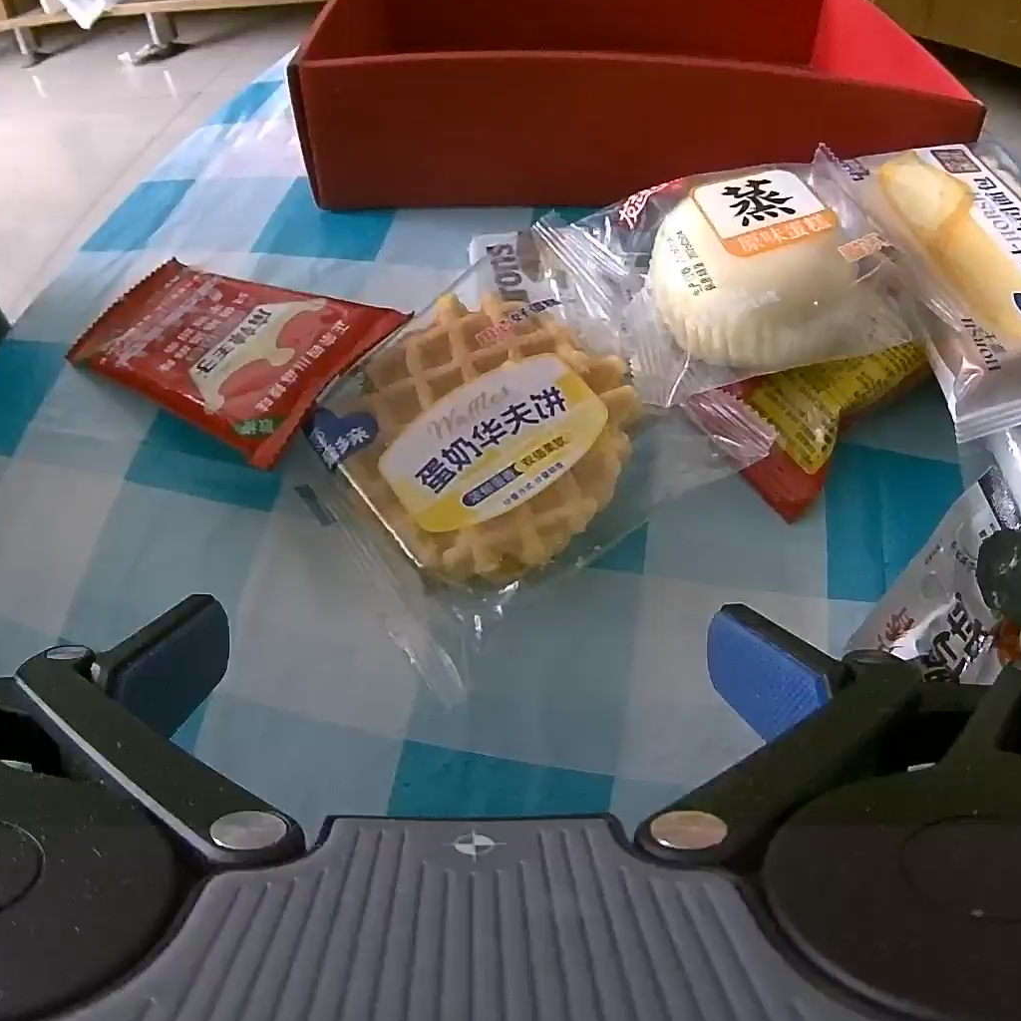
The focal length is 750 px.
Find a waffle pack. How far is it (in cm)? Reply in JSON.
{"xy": [486, 443], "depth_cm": 18.4}
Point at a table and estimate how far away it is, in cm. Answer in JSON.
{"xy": [57, 483], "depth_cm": 22.6}
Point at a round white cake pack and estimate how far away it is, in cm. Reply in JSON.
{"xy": [755, 283], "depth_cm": 17.8}
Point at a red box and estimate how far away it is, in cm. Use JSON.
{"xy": [605, 134], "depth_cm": 26.4}
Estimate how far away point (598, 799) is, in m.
0.166
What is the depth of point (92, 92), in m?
1.049
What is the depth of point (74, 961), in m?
0.039
